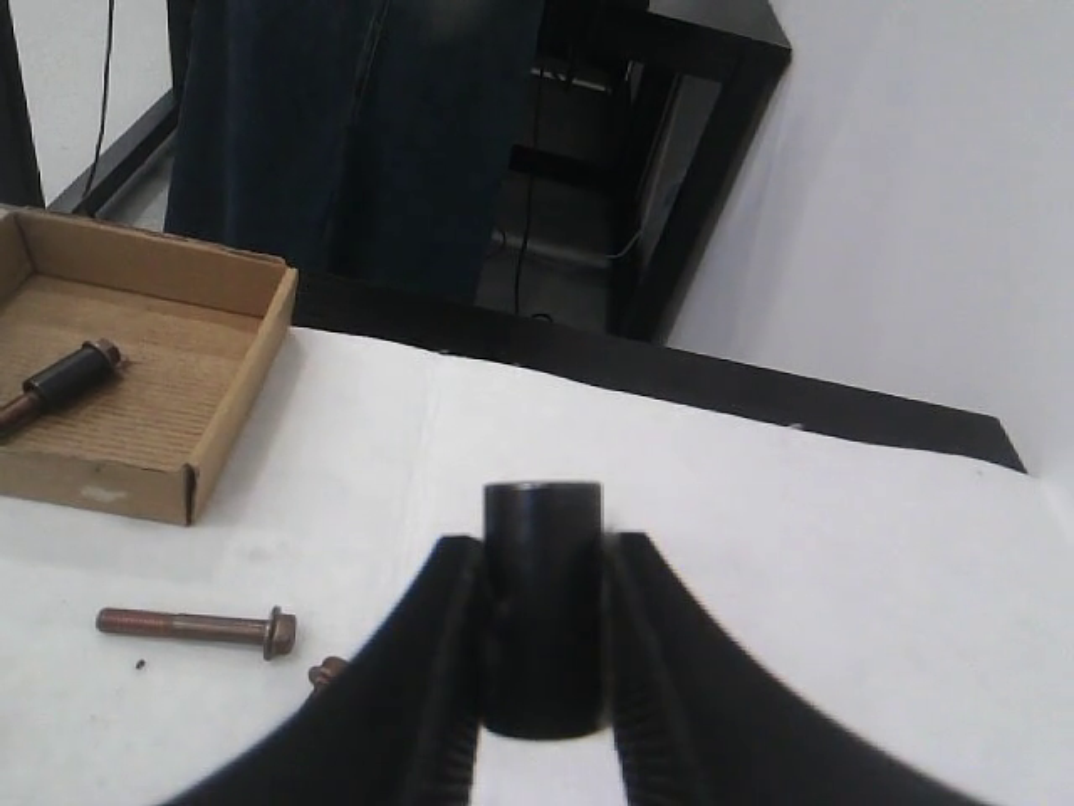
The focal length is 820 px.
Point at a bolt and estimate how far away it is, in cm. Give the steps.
Pixel: (271, 633)
Endpoints: (111, 634), (296, 632)
Apparent span = sqrt((296 - 111)**2 + (634 - 632)**2) = 185 px
True span ~ 7.0 cm
Depth = focal length * true span / apparent span = 820 * 7.0 / 185 = 31.0 cm
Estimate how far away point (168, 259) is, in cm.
45.5
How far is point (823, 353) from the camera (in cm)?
87.6
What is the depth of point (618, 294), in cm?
183.5
